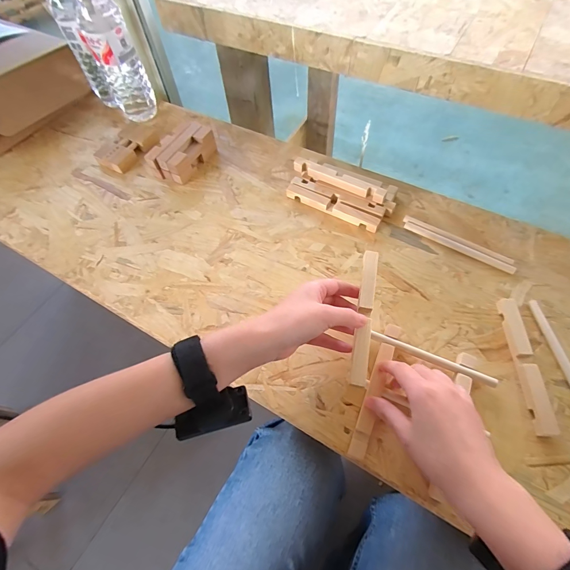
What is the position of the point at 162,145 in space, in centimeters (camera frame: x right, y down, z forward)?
(-19.9, -22.8, 54.3)

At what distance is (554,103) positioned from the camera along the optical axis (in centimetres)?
43.7

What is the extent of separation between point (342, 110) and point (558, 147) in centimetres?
97.5

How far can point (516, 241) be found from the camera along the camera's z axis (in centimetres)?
45.8

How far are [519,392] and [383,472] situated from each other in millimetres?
173

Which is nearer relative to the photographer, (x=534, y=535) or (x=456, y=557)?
(x=534, y=535)

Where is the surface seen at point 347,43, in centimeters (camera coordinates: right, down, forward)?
(9.7, -37.3, 51.4)

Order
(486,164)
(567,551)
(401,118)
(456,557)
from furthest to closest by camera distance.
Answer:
(401,118) → (486,164) → (456,557) → (567,551)

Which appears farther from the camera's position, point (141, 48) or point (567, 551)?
point (141, 48)

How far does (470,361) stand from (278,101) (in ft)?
5.14

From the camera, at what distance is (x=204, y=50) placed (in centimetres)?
70.7

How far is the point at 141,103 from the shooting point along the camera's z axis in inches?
24.86

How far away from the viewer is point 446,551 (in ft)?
1.18

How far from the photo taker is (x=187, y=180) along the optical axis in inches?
21.72

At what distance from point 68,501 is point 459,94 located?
3.690 ft

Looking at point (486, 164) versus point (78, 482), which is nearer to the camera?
point (78, 482)

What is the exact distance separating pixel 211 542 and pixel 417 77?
686 millimetres

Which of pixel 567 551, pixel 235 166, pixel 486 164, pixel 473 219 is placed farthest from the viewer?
pixel 486 164

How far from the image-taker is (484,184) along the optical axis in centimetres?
137.3

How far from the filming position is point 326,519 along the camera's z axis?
0.41 m

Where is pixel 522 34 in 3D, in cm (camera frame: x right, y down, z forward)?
(34.7, -36.7, 48.7)

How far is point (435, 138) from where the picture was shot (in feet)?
5.09

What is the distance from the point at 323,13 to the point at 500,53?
288 millimetres
